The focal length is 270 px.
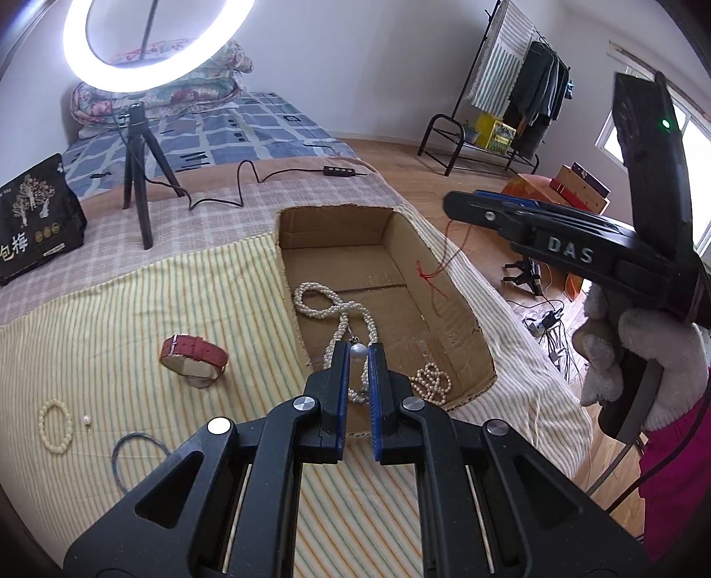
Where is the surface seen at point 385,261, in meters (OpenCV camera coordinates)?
(0.040, -0.027, 0.375)

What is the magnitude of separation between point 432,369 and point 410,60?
1.987 meters

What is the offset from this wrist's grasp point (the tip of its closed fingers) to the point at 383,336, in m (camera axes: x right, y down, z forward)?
(0.029, 0.026, 0.163)

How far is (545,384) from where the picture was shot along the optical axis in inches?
11.63

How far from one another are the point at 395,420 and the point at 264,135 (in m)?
0.807

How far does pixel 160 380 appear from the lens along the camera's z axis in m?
0.195

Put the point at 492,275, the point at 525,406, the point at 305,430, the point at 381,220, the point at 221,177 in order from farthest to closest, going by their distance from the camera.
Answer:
the point at 492,275 > the point at 221,177 > the point at 381,220 > the point at 525,406 > the point at 305,430

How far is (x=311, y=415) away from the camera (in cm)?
7.4

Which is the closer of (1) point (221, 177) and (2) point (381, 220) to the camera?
(2) point (381, 220)

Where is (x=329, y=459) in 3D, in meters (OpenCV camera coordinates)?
(-0.008, 0.052, 0.067)

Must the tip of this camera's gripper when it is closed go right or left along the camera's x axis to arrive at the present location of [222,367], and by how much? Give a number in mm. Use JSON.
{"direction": "left", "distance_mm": 109}

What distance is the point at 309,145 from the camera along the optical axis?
68.4 cm

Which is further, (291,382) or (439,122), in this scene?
(439,122)

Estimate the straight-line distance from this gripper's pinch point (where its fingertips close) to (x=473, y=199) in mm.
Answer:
110

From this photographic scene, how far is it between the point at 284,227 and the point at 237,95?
91.9cm

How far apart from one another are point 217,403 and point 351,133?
1895 millimetres

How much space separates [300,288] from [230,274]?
0.089 metres

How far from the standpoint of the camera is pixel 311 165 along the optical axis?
55.0 centimetres

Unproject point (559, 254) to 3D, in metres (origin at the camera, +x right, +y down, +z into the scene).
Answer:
(0.080, -0.010, 0.086)

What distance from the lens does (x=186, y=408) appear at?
188 mm

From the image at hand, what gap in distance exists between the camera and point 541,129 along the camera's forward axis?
168.1 centimetres

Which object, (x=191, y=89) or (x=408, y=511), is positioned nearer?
(x=408, y=511)

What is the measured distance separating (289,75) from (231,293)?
153.1cm

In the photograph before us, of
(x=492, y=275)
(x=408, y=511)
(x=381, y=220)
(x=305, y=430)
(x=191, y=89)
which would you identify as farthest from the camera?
(x=492, y=275)

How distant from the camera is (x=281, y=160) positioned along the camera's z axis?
0.543m

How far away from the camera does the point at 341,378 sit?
0.092 meters

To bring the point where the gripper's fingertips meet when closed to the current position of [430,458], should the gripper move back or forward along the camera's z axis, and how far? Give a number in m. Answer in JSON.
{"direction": "back", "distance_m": 0.073}
